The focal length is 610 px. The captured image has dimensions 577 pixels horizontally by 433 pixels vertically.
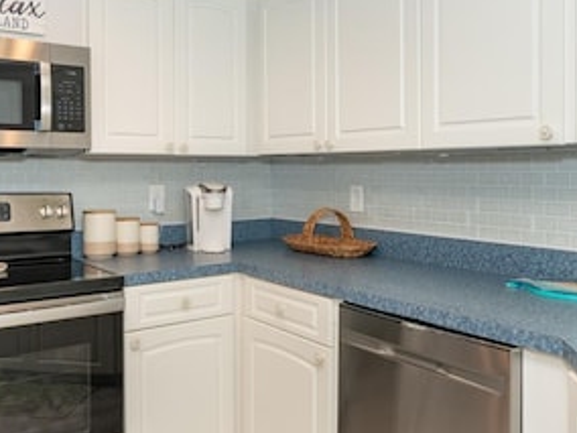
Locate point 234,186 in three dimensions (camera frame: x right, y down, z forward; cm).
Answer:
(-28, -16, 319)

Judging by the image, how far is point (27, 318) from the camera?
1894 millimetres

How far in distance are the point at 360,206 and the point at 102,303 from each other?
1.27 meters

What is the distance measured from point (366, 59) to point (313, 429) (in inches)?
52.8

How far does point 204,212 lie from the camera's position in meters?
2.75

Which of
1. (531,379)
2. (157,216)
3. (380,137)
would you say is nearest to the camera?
(531,379)

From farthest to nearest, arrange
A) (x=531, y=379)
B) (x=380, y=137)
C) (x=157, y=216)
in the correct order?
1. (x=157, y=216)
2. (x=380, y=137)
3. (x=531, y=379)

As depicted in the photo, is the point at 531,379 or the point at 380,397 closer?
the point at 531,379

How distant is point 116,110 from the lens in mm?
2484

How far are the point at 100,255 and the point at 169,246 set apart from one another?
388mm

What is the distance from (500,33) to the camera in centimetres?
183

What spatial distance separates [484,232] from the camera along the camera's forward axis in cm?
232

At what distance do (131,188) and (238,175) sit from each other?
595 millimetres

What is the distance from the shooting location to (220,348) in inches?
95.8

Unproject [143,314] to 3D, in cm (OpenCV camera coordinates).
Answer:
(-53, 35, 223)

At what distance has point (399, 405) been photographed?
1797 millimetres

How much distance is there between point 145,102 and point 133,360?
1058 millimetres

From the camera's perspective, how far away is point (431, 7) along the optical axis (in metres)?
2.03

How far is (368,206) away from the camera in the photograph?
9.14 ft

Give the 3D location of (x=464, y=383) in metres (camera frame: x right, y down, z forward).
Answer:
(0.45, 0.42, 1.61)

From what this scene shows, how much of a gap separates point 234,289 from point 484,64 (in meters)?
1.26

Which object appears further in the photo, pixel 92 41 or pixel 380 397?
pixel 92 41

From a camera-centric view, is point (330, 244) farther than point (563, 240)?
Yes
